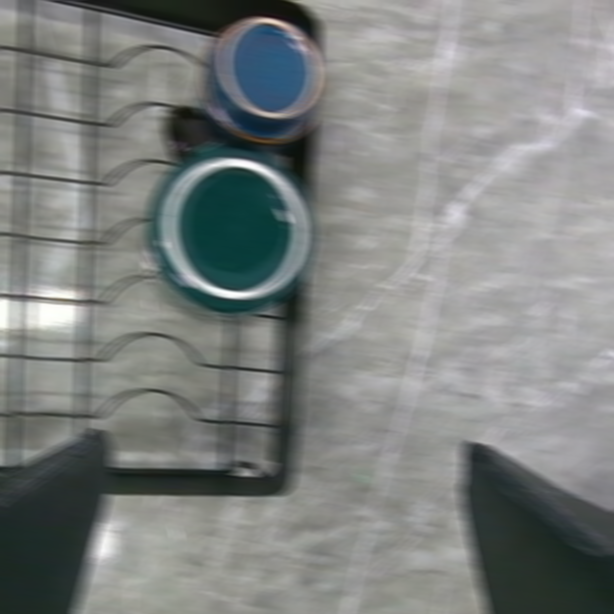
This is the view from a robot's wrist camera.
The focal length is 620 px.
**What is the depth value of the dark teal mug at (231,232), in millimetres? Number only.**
303

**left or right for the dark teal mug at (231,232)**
left

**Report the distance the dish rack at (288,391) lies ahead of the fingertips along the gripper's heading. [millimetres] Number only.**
156

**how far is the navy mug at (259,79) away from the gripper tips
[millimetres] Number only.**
234

